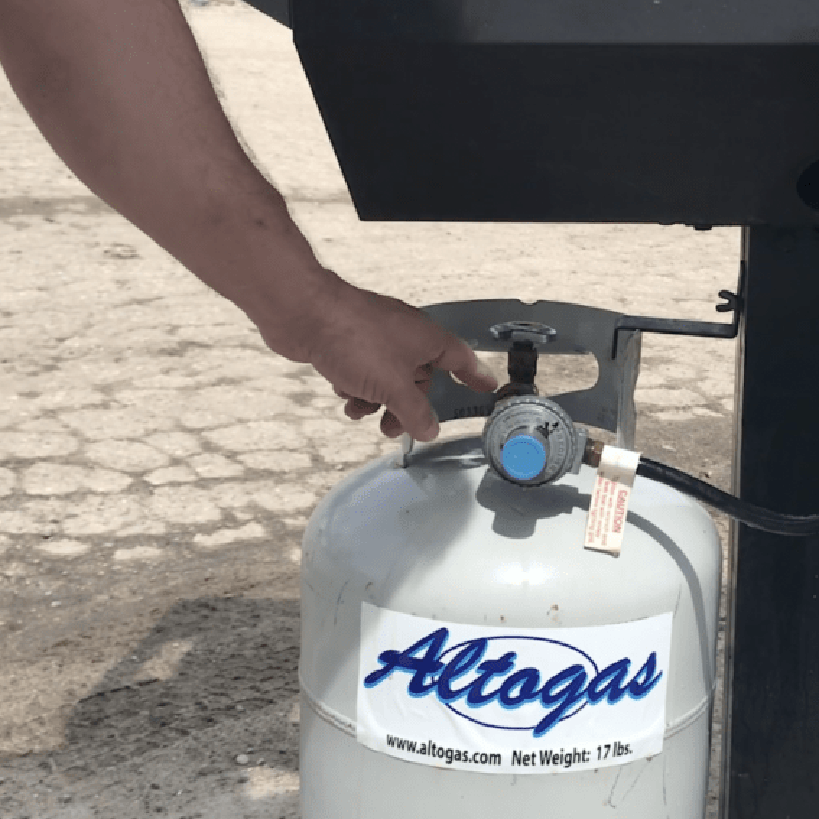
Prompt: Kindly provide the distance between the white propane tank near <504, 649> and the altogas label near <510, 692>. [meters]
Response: 0.03

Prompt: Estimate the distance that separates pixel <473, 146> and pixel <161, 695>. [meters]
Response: 1.05

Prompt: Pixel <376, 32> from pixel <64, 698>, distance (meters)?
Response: 1.17

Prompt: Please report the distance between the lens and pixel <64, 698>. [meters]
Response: 2.36

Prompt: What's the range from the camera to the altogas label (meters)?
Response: 1.61

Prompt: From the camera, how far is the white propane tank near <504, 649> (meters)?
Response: 1.60

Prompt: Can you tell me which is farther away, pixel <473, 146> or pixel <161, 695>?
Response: pixel <161, 695>

